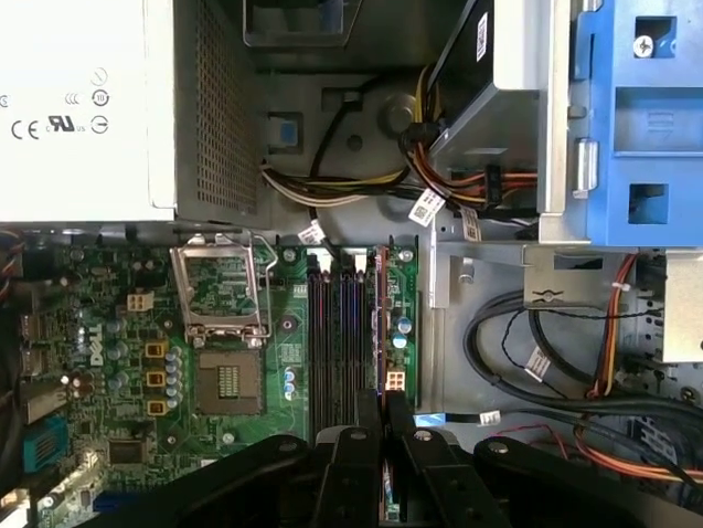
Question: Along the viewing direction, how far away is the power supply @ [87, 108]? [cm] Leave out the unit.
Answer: 12.5

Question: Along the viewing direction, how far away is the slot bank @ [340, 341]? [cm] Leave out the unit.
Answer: 26.8

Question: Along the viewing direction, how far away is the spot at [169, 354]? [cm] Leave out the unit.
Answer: 26.6

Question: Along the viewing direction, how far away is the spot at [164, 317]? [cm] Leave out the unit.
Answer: 27.2

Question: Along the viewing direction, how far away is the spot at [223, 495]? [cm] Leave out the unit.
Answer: 8.6

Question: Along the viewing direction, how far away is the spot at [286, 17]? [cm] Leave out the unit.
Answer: 12.8

